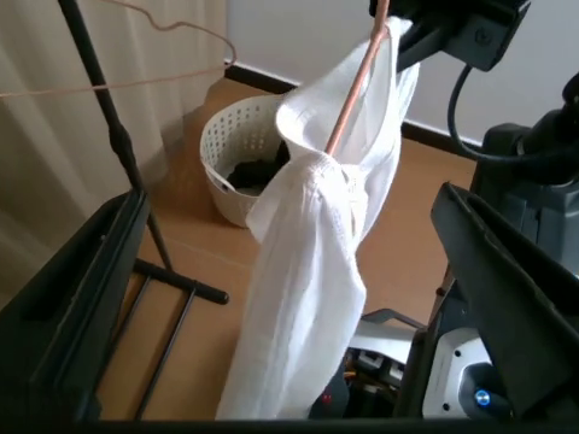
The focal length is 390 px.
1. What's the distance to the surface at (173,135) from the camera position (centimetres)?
146cm.
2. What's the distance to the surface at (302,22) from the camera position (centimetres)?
154cm.
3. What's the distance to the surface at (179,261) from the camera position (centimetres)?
140cm.
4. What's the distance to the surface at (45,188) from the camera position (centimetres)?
82cm.
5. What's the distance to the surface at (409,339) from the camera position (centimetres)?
110cm.
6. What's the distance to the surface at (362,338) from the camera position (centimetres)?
110cm.
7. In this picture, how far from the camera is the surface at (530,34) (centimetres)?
130cm.
